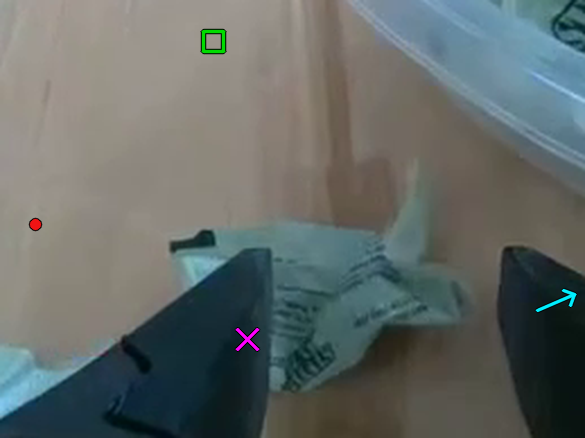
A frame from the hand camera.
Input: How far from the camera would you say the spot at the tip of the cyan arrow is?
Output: 8.8 cm
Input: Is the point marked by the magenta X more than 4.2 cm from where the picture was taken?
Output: yes
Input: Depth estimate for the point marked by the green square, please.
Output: 14.5 cm
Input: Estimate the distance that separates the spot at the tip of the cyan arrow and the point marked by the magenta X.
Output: 4.0 cm
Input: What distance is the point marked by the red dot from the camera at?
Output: 13.9 cm
